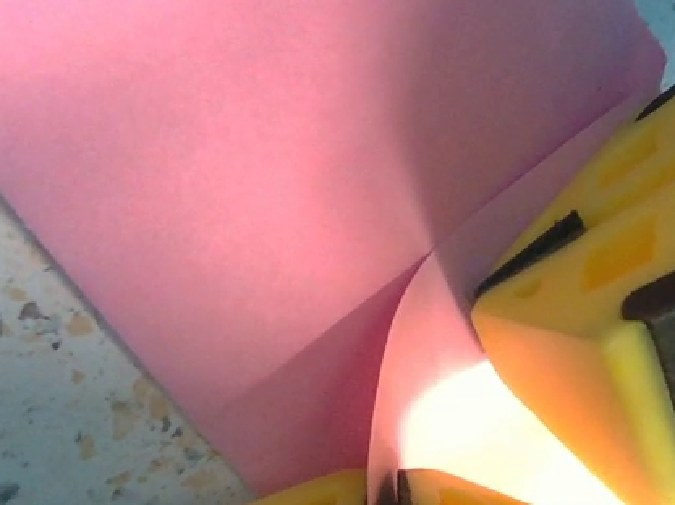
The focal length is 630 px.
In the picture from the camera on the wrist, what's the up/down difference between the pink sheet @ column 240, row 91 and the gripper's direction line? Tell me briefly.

A correction of 5.7 centimeters up.

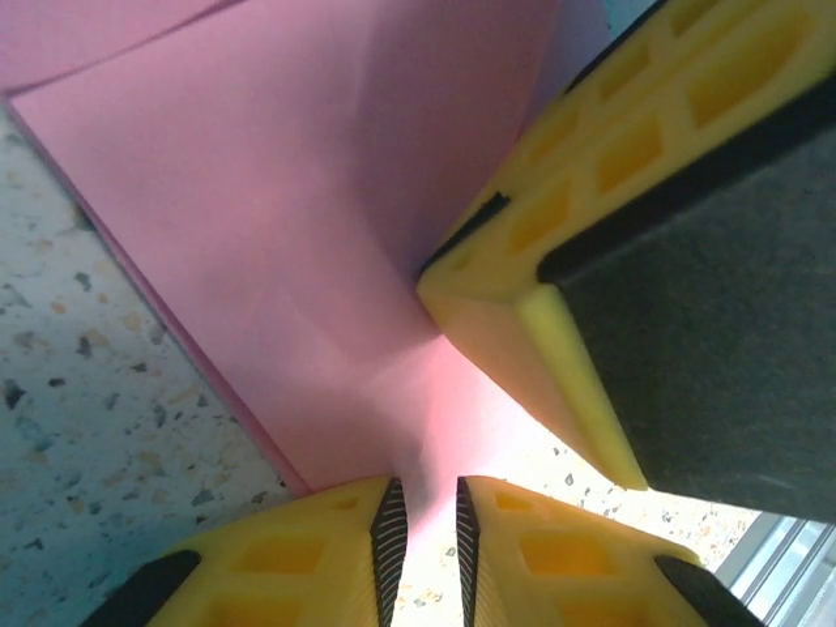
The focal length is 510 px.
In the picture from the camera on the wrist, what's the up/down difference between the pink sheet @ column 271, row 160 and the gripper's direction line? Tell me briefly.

A correction of 6.0 centimeters up.

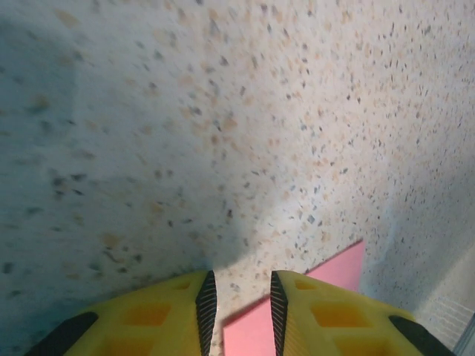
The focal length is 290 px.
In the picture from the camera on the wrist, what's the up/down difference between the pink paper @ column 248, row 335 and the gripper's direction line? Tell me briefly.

A correction of 3.4 centimeters down.

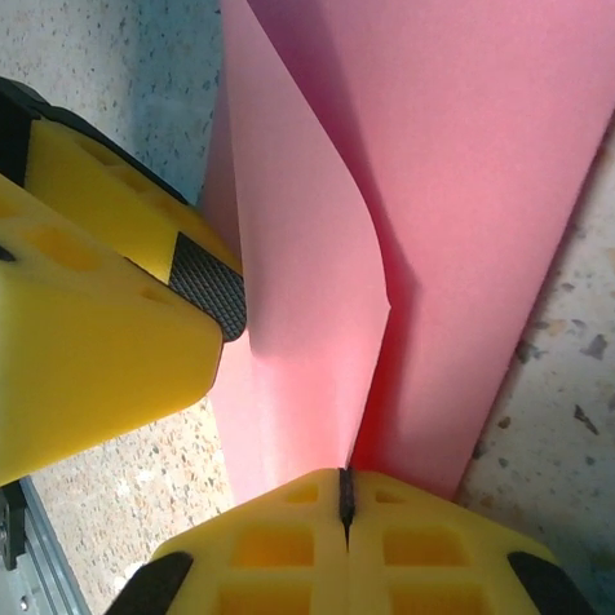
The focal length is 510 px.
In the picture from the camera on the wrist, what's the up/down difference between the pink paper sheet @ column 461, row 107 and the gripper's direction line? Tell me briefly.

A correction of 6.6 centimeters up.

